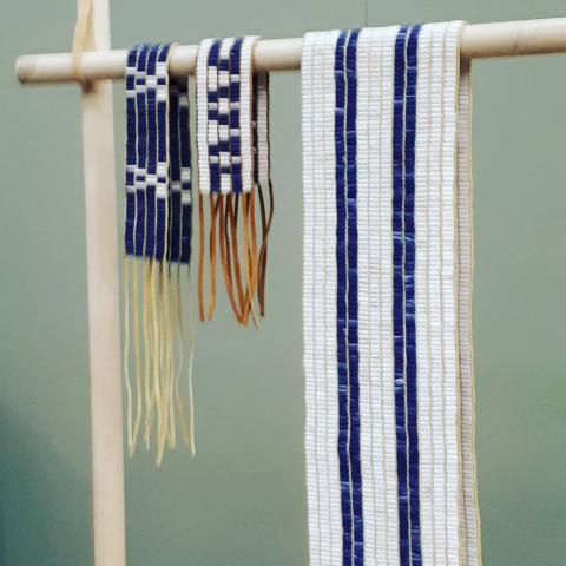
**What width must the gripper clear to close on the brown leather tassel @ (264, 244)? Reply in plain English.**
The physical width of the brown leather tassel @ (264, 244) comes out to 4 mm.

